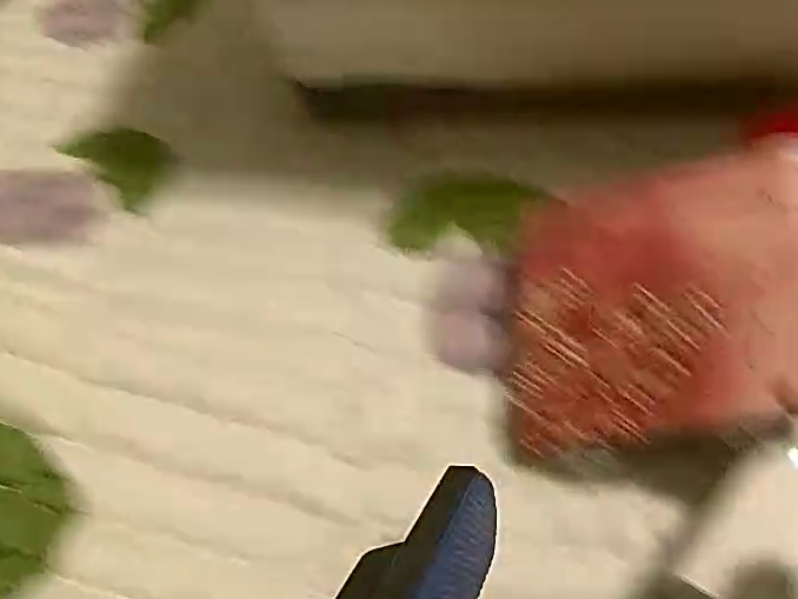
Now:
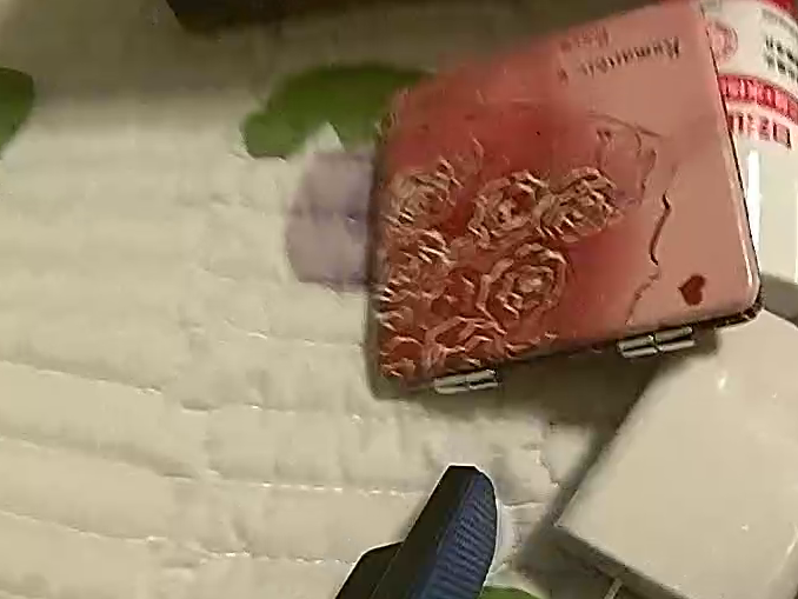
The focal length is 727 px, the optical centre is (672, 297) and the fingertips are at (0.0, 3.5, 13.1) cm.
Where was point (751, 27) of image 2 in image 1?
out of view
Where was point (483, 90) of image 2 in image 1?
[606, 219]
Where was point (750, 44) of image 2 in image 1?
out of view
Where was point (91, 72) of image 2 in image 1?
[224, 147]
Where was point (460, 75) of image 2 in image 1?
[586, 205]
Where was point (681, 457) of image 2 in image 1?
[757, 520]
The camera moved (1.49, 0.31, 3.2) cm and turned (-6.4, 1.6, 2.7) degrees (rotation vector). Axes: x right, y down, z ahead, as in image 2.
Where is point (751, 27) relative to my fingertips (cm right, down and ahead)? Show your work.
Same point in image 1: out of view, so can't triangulate
Estimated depth: about 14.1 cm
Right of the camera: about 1.6 cm
Down from the camera: about -5.5 cm
Offset = (right, down, depth) - fingertips = (1.6, -5.5, 14.1) - (0.0, 3.5, 13.1) = (1.6, -9.0, 1.0) cm
Between the fingers? no
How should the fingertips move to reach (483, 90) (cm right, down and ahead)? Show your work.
Same point in image 1: (606, 219)
Lens distortion: too large to triangulate
Estimated depth: about 13.6 cm
Right of the camera: about -3.7 cm
Down from the camera: about -4.1 cm
Offset = (right, down, depth) - fingertips = (-3.7, -4.1, 13.6) - (0.0, 3.5, 13.1) = (-3.7, -7.6, 0.5) cm
Between the fingers? no
